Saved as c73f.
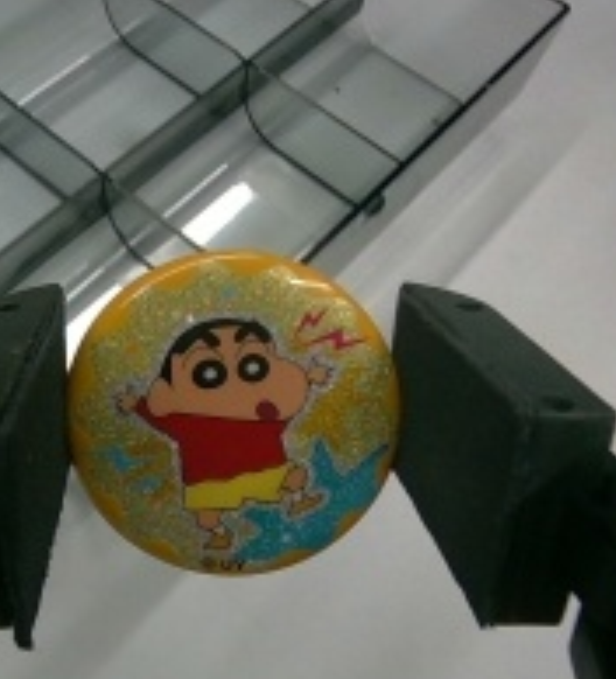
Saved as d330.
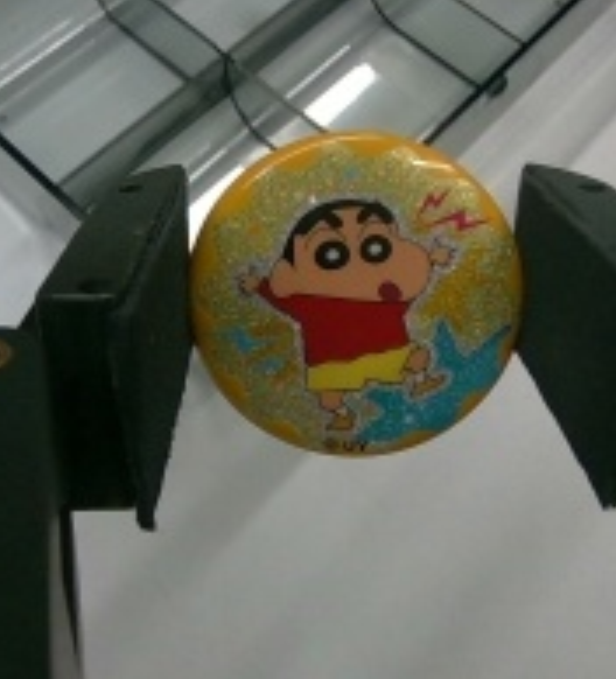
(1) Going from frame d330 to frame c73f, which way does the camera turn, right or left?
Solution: right
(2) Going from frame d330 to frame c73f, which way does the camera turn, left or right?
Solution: right
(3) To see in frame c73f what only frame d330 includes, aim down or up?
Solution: down
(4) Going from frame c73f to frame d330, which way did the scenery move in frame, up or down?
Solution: up
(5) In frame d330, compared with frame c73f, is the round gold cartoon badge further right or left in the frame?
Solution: right
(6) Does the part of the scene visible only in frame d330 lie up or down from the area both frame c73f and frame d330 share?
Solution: down
